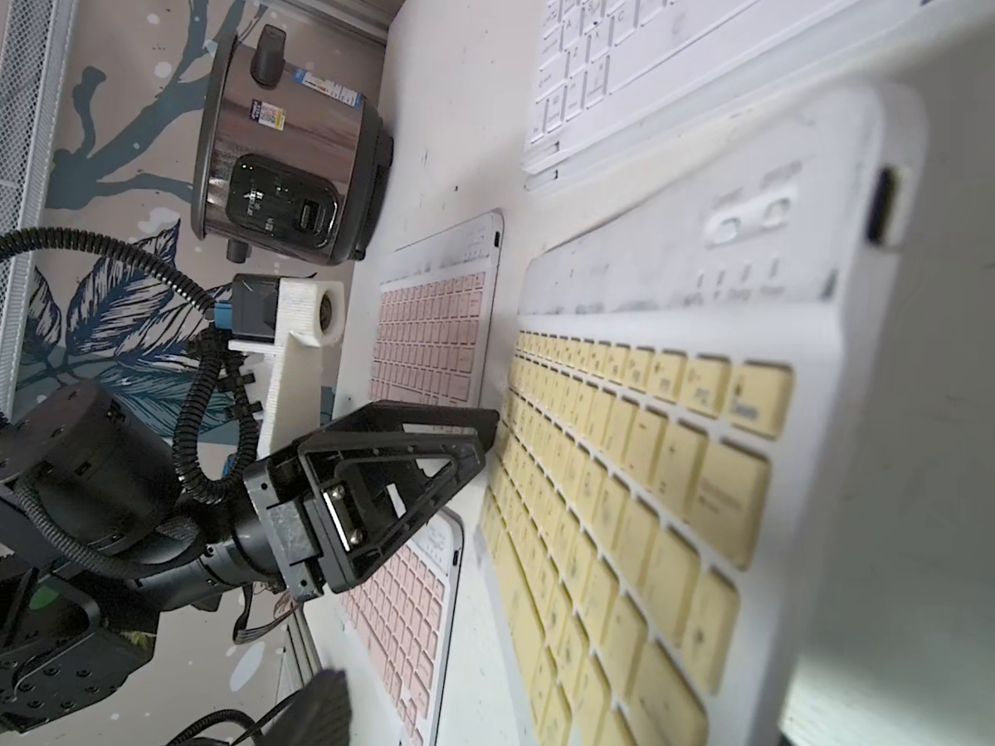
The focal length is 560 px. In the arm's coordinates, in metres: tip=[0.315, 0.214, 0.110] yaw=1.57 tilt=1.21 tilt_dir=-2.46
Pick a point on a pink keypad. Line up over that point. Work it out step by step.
Pink keypad: pixel (428, 328)
Where the gripper would land: (588, 692)
Offset right in the picture: about -0.283 m
Offset up in the picture: about 0.197 m
Picture right, in the arm's axes = (cos(yaw), sin(yaw)) = (cos(1.57), sin(1.57)) = (0.001, 1.000)
Picture up, in the arm's axes = (-sin(yaw), cos(yaw)) = (-1.000, 0.001)
Move = offset right * picture right + offset up * picture up = -0.283 * (0.001, 1.000) + 0.197 * (-1.000, 0.001) = (-0.197, -0.283) m
Target = tip + move = (0.315, 0.214) + (-0.197, -0.283) = (0.118, -0.069) m
Distance to move = sqrt((-0.197)^2 + (-0.283)^2) = 0.345 m
Lined up before the move (within 0.02 m)? 0.345 >= 0.02, so no
